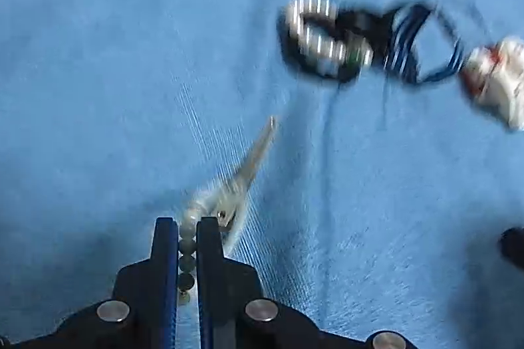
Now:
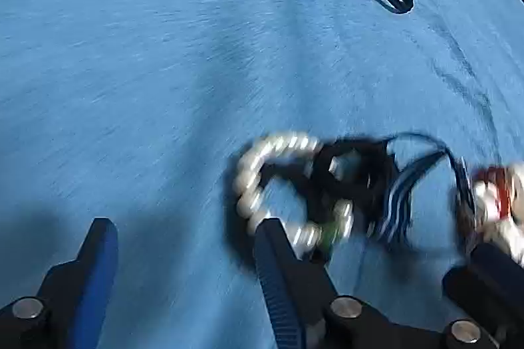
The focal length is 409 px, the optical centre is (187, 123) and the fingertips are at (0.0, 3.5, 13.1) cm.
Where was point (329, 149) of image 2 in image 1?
[346, 13]
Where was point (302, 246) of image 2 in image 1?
[334, 61]
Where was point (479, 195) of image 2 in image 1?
[475, 56]
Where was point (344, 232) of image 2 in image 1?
[366, 60]
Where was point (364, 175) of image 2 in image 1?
[375, 25]
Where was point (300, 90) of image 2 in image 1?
out of view
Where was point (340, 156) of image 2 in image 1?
[355, 16]
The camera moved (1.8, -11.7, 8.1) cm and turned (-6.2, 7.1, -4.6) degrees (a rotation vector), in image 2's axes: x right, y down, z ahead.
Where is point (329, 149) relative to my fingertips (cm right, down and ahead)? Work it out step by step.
Same point in image 1: (346, 13)
Lens distortion: too large to triangulate
Depth ≈ 18.9 cm
Right of the camera ≈ 6.8 cm
Down from the camera ≈ 1.2 cm
From the fingertips = (right, down, depth) − fingertips = (6.8, 1.2, 18.9) − (0.0, 3.5, 13.1) = (6.8, -2.3, 5.8) cm
Is that point where the fingertips would close? no
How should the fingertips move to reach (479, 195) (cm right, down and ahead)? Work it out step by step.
Same point in image 1: (475, 56)
Lens distortion: too large to triangulate
Depth ≈ 21.8 cm
Right of the camera ≈ 19.3 cm
Down from the camera ≈ 4.8 cm
From the fingertips = (right, down, depth) − fingertips = (19.3, 4.8, 21.8) − (0.0, 3.5, 13.1) = (19.3, 1.3, 8.7) cm
Is that point where the fingertips would close? no
